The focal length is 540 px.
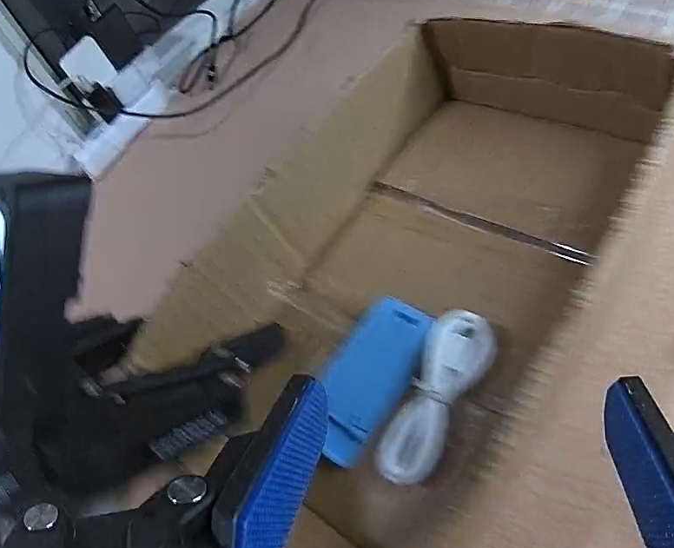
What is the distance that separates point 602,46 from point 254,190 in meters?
0.188

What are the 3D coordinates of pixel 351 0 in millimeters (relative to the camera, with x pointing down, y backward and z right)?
(-275, -495, 3)

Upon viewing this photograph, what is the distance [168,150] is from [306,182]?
0.248 meters

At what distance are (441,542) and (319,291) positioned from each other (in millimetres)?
147

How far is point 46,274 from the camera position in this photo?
15.2cm

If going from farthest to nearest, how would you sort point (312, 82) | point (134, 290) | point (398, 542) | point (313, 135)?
1. point (312, 82)
2. point (134, 290)
3. point (313, 135)
4. point (398, 542)

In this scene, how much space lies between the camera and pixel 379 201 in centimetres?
30.8

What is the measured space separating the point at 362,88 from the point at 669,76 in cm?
16.4

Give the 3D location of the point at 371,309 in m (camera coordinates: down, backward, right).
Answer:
(0.018, -0.269, 0.017)

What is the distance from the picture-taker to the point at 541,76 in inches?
10.46

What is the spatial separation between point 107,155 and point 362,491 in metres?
0.447

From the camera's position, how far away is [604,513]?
0.172m

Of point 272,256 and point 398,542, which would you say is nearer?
point 398,542

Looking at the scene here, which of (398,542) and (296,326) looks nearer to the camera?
(398,542)

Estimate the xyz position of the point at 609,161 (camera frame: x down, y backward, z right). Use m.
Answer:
(-0.059, -0.247, 0.139)

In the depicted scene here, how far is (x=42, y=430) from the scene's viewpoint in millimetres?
154

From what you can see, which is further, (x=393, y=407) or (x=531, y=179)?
(x=531, y=179)

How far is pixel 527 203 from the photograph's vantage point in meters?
0.257

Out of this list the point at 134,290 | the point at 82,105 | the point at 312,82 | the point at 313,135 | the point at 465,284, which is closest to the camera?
the point at 465,284

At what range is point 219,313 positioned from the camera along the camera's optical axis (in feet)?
0.907

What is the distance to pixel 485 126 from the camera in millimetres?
302

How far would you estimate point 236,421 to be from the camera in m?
0.206

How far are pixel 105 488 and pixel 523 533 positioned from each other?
0.155 m
